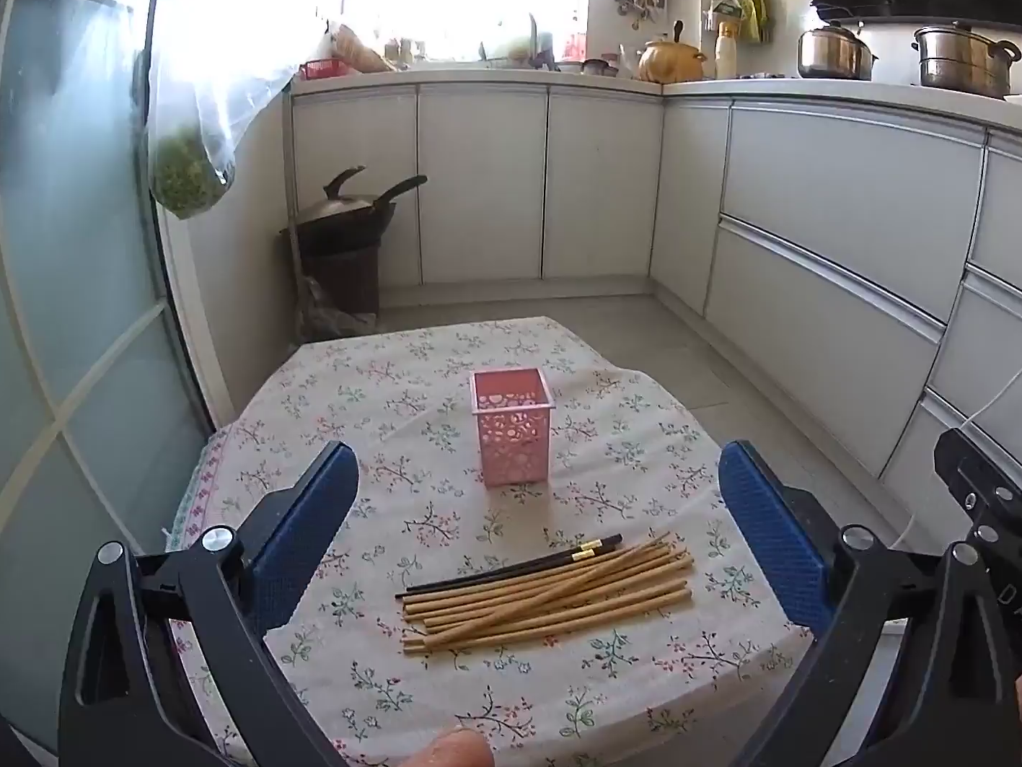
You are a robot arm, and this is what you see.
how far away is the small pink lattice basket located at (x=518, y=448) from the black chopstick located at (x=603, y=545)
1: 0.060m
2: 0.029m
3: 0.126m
3
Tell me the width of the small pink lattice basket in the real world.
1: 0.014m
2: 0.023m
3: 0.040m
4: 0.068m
4
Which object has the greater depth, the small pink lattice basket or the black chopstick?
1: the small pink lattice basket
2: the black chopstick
1
